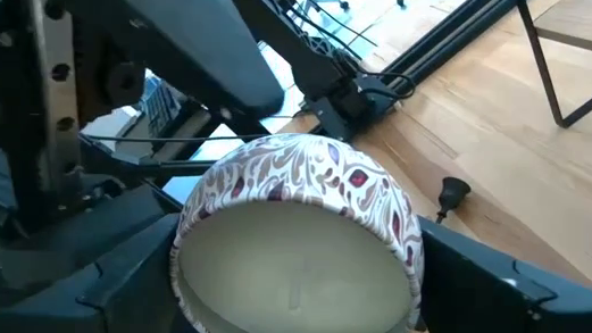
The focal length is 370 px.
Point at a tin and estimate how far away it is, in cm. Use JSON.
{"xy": [298, 249], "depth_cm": 9.7}
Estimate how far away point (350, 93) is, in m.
0.607
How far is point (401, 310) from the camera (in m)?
0.092
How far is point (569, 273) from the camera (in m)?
0.334
